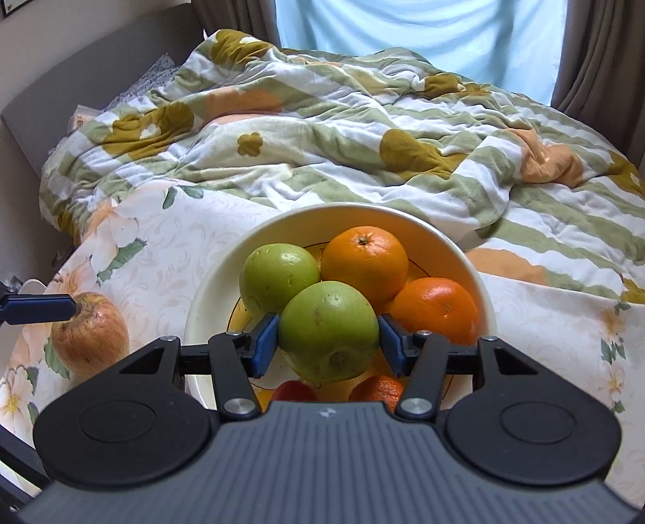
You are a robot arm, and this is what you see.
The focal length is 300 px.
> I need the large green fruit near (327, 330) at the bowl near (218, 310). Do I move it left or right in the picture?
Left
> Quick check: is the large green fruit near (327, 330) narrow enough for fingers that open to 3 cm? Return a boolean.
False
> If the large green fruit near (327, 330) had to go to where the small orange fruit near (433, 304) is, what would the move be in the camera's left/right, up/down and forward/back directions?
Right by 5.9 cm, up by 0.2 cm and forward by 3.9 cm
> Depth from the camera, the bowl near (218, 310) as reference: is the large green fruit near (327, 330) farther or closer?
Closer
